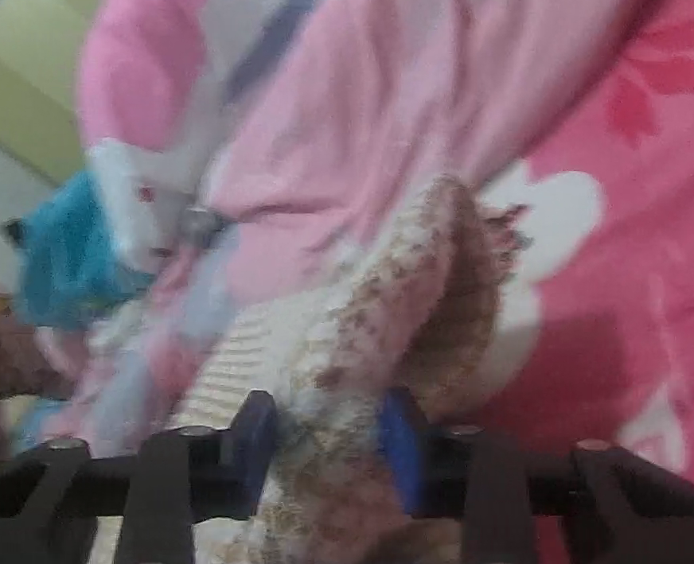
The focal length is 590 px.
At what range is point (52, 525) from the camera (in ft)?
0.213

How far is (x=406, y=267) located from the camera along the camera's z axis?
0.142 metres

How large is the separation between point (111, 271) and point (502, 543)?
89.4 centimetres

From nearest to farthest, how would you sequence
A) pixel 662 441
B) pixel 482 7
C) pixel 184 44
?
pixel 662 441
pixel 482 7
pixel 184 44

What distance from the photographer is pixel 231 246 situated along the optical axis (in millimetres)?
691

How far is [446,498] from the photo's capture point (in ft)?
0.295

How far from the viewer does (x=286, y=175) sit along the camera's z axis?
60.8cm

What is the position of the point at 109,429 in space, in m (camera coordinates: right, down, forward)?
(-0.340, 0.214, 0.785)

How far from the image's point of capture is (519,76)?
410 millimetres

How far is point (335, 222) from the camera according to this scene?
56.0 centimetres

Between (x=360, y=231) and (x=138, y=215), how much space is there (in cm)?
40.2

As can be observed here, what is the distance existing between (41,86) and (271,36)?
6.401ft

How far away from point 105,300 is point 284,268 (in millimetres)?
466

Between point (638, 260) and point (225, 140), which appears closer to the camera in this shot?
point (638, 260)

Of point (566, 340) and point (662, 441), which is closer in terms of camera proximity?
point (662, 441)

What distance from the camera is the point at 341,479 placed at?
0.127 meters

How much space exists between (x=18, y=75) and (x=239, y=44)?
1977 millimetres

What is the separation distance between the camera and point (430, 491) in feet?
0.294

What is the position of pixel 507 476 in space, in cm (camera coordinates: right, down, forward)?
(2.4, 2.8, 8.1)

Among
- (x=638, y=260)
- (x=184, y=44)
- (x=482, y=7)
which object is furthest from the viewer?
(x=184, y=44)

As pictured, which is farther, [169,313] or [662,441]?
[169,313]

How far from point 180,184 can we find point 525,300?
21.93 inches

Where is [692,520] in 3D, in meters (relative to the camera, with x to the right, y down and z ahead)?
(0.046, 0.031, 0.064)
